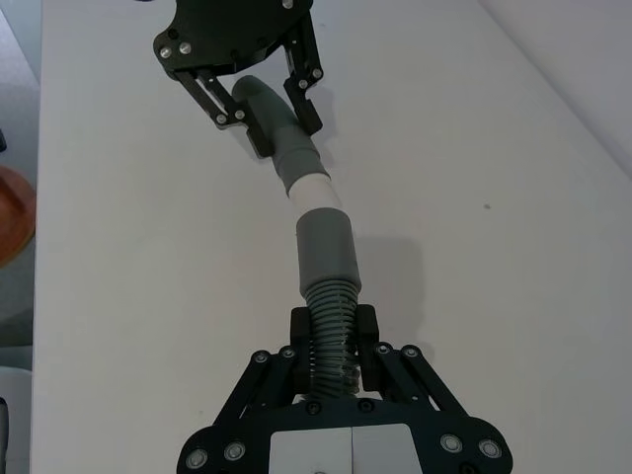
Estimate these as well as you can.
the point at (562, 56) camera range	38.6 cm.
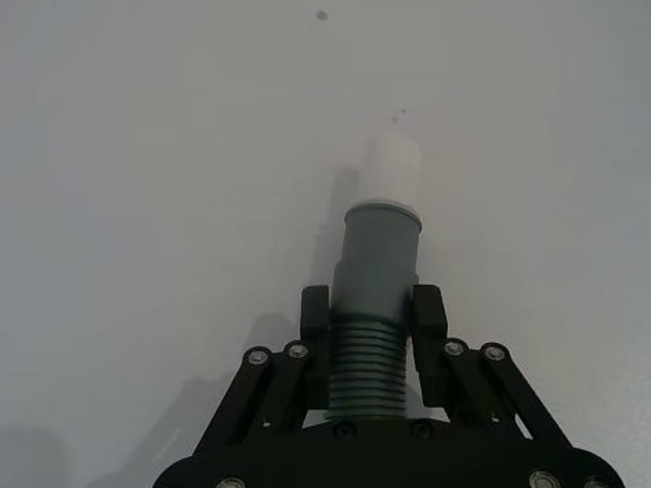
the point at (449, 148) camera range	21.2 cm.
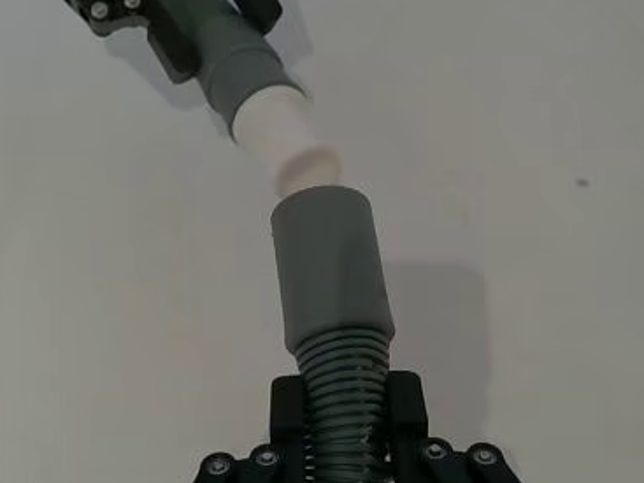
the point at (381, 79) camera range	32.3 cm.
